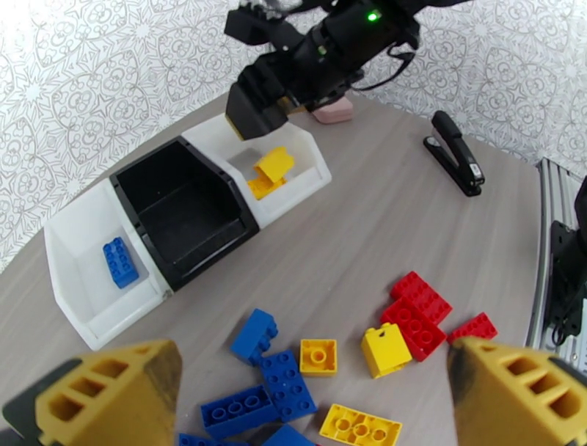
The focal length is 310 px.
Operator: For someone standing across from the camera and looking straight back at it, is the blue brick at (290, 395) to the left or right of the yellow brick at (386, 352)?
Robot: right
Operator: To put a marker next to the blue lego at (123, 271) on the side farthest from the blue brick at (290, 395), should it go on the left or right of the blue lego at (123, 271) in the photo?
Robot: left
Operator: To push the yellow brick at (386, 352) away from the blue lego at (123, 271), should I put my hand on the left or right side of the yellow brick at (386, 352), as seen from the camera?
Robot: left
